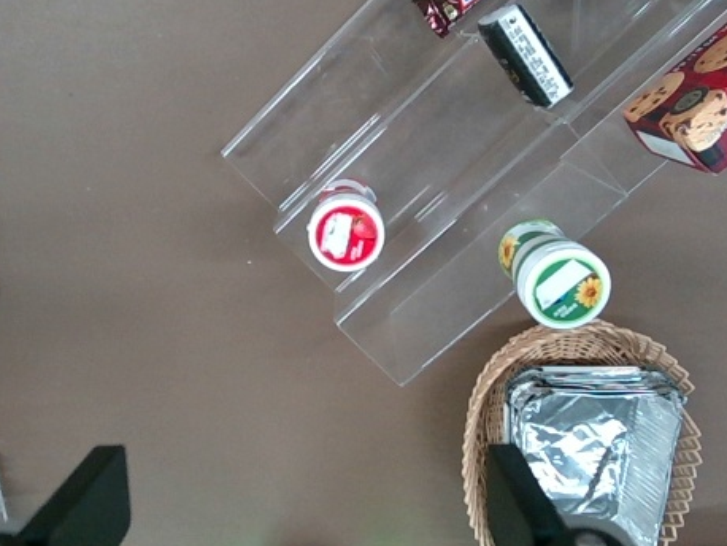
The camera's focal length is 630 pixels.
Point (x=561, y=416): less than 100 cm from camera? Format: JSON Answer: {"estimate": true}
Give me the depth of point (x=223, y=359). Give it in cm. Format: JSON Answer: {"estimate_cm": 64}
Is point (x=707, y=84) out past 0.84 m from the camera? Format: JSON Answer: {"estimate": false}
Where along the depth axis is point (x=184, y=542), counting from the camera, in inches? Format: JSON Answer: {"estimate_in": 28}
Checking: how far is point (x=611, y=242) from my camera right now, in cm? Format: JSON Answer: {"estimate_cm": 60}
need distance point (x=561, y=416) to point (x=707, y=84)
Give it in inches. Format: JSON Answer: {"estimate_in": 13}
